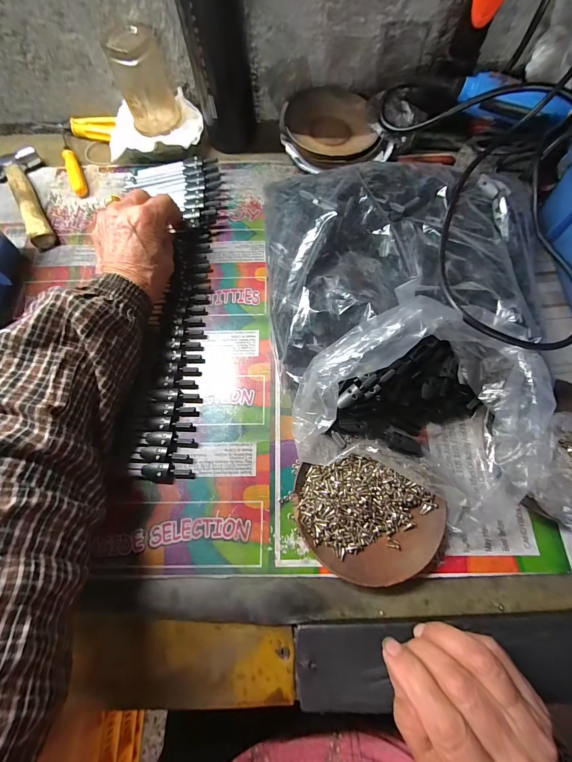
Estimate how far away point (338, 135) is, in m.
0.378
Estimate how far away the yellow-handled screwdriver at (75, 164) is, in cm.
39.2
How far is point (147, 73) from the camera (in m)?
0.330
